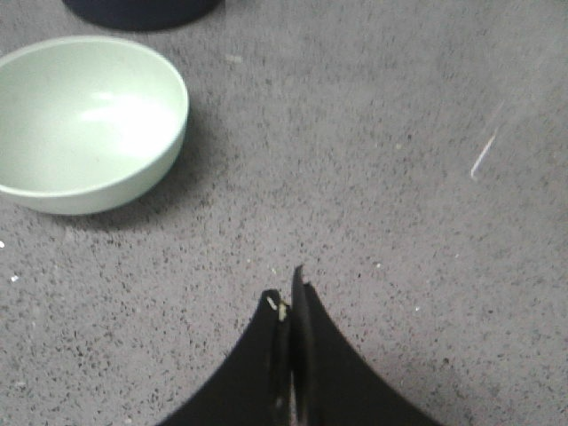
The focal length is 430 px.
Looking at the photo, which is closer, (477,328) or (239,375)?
(239,375)

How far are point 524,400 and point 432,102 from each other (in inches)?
8.98

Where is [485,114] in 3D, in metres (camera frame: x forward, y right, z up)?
(0.355, 0.160, 0.073)

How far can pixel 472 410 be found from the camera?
22.4 centimetres

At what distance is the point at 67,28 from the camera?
39.1 centimetres

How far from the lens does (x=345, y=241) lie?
0.910 feet

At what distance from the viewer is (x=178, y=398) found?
22.1cm

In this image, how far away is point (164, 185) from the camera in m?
0.297

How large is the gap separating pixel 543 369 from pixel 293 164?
19.4 centimetres

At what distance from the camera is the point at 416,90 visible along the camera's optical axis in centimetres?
36.7

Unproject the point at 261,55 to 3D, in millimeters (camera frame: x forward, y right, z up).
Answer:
(383, -23, 130)

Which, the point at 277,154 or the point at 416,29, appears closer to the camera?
the point at 277,154

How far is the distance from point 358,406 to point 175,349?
0.622ft

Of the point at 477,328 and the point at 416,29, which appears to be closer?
the point at 477,328

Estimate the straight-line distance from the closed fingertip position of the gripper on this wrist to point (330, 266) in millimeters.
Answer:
152

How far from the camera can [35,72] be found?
0.299m

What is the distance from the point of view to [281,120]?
338 millimetres

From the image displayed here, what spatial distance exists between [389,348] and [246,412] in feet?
0.632

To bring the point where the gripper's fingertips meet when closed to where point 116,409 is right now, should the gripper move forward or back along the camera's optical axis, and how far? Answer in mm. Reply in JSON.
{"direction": "forward", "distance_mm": 100}

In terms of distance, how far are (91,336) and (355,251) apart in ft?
0.520

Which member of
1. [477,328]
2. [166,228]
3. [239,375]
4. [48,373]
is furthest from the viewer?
[166,228]

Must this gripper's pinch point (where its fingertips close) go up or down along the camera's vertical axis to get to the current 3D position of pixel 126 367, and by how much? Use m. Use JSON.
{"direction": "down", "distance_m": 0.054}

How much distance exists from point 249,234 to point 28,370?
0.138 m

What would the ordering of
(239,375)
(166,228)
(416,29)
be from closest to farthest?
(239,375), (166,228), (416,29)

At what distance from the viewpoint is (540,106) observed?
0.364 m

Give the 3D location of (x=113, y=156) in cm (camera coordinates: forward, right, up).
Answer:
(31.0, -12.4, 3.3)

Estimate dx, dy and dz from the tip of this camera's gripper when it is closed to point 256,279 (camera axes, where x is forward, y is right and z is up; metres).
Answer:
(0.142, -0.019, -0.013)
